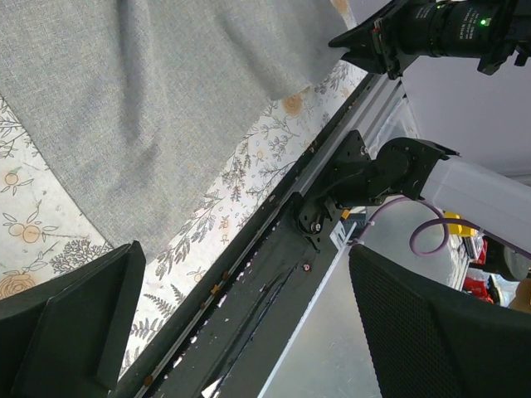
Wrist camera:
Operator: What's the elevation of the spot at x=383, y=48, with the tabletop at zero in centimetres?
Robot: Approximately 10.1 cm.
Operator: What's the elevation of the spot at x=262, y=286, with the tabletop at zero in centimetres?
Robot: Approximately 0.0 cm.
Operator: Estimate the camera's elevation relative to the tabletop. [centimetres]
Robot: Approximately 30.1 cm.
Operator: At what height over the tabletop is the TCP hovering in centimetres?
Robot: Approximately 18.9 cm.
